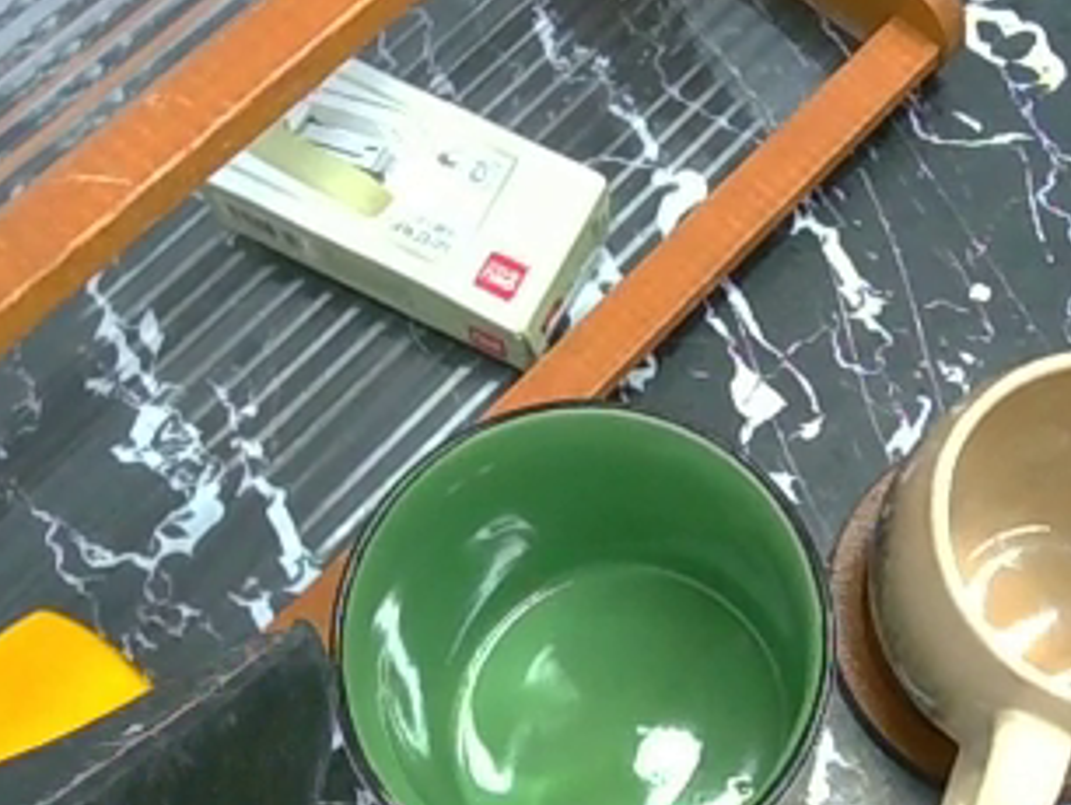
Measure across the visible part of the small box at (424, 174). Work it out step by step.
Real span ≈ 6.0 cm
Edges: (366, 292), (457, 110)
Apparent span = sqrt((457 - 366)^2 + (292 - 110)^2) = 203 px
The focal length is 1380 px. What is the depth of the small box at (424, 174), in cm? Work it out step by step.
Depth = focal length * real span / apparent span = 1380 * 6.0 / 203 = 40.8 cm
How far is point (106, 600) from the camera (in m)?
0.400
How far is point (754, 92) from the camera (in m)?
0.460
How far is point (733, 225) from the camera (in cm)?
41.6
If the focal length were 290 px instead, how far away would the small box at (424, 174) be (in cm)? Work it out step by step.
Depth = focal length * real span / apparent span = 290 * 6.0 / 203 = 8.6 cm
